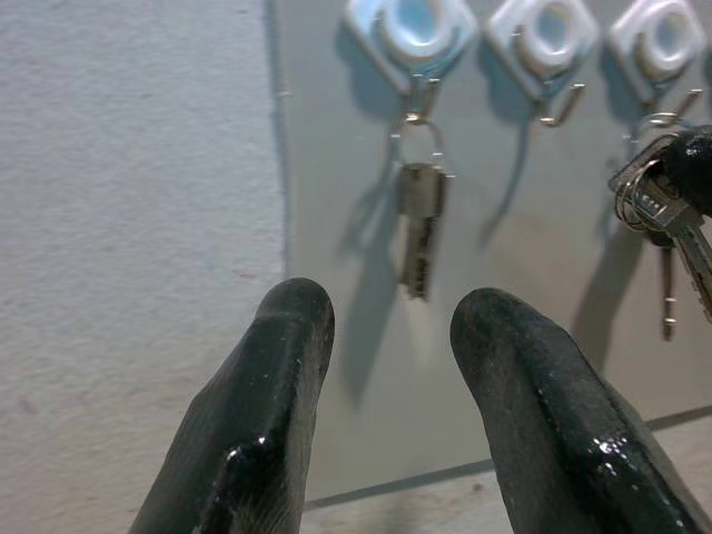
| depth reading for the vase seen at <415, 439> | not in this picture |
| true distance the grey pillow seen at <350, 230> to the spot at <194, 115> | not in the image |
